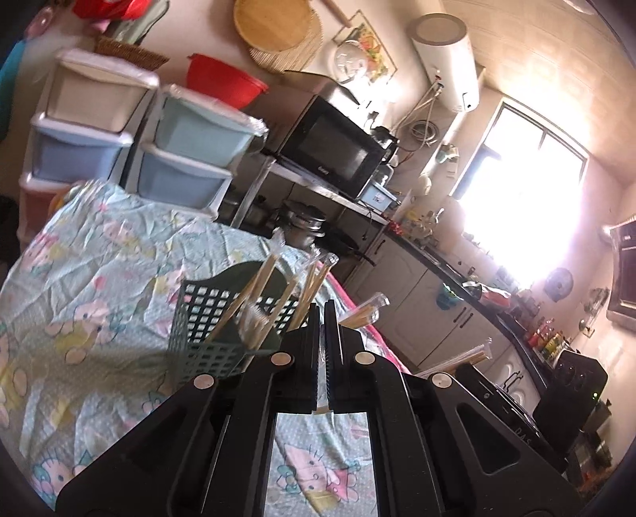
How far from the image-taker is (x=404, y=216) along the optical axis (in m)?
2.05

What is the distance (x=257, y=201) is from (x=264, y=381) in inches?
45.51

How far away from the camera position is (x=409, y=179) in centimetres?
185.2

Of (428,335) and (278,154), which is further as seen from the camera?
(428,335)

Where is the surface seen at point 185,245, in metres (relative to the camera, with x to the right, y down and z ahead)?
(-0.278, -0.017, 0.466)

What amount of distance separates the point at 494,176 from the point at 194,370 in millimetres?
2563

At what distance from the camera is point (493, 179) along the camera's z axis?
181.1cm

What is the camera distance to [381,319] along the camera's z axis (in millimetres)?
1699

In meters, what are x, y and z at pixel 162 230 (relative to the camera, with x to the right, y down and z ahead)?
(-0.334, -0.050, 0.453)

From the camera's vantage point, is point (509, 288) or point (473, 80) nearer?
point (473, 80)

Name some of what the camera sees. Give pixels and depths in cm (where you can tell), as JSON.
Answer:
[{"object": "light blue cartoon cloth", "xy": [99, 259]}, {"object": "dark green lattice basket", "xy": [207, 318], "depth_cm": 26.2}]

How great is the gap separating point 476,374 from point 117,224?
0.59 m

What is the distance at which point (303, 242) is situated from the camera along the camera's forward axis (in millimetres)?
1165

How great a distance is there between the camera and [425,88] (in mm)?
1573

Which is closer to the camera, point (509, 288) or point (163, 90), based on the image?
point (163, 90)

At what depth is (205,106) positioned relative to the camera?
1.618ft

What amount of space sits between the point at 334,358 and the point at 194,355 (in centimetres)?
17.4

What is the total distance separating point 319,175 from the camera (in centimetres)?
87.2
